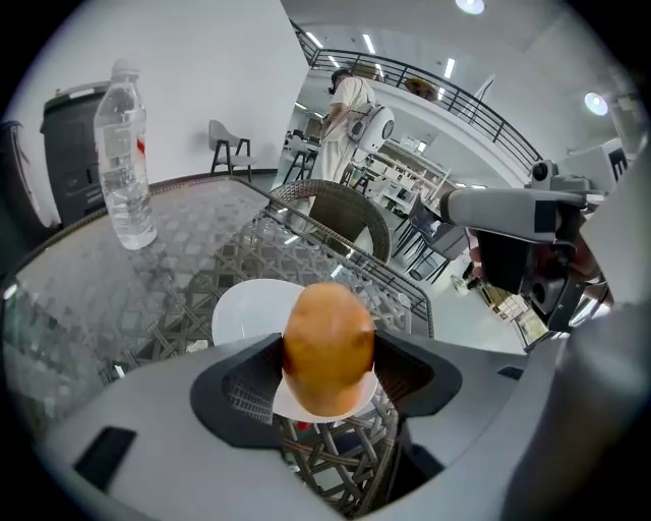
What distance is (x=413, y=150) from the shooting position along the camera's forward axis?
288.3cm

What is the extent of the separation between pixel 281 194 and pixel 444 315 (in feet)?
6.657

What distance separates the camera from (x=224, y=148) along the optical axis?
4.823 feet

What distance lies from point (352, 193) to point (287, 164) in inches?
143.13

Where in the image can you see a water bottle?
(123,174)

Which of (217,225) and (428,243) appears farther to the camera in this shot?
(428,243)

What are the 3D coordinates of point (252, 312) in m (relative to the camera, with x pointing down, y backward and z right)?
(0.054, -0.142, -0.074)

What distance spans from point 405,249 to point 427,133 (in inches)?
146.48

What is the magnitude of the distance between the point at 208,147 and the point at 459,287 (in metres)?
4.121

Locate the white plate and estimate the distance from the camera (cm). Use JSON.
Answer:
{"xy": [247, 310], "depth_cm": 14.0}

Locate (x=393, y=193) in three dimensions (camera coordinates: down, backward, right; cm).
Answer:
(-168.4, -357.0, 171.1)

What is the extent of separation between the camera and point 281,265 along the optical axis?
0.776ft

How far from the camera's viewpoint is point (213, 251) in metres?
0.196

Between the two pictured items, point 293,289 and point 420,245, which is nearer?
point 293,289

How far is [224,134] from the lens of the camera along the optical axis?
1.093m

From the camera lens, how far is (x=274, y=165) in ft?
8.043

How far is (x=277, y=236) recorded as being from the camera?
282 millimetres

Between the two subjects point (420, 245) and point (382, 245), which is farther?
point (420, 245)

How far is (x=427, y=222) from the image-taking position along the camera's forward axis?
62.65 inches
